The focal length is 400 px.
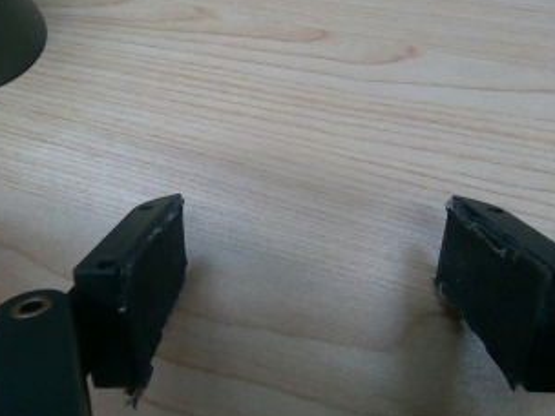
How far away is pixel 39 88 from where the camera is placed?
0.137 meters

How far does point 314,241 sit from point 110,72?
9.6 cm

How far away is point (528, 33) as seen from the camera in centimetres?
15.3

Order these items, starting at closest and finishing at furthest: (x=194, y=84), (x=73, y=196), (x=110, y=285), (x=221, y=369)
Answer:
(x=110, y=285) → (x=221, y=369) → (x=73, y=196) → (x=194, y=84)

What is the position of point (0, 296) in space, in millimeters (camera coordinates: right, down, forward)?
(-72, 23, 101)

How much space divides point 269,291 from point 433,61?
10.5 centimetres

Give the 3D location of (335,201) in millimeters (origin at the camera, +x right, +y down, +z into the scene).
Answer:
(17, -2, 116)

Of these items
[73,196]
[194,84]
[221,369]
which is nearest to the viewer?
[221,369]

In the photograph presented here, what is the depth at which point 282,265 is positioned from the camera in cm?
10.6

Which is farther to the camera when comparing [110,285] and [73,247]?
[73,247]

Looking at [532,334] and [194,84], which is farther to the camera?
[194,84]

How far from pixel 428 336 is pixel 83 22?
0.540 ft

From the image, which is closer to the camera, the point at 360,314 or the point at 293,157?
the point at 360,314

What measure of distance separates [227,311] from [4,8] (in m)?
0.123

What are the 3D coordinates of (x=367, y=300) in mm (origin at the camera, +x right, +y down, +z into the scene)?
(23, 24, 102)

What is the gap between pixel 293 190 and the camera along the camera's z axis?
0.118 meters

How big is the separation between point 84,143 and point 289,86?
0.231ft

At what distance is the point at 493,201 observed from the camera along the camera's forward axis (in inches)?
4.59

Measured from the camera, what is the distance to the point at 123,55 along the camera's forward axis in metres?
0.145

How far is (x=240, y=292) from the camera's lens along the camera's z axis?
103 millimetres

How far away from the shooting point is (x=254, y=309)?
101 millimetres

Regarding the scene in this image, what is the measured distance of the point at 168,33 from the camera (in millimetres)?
151

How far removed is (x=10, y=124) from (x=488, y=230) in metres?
0.143
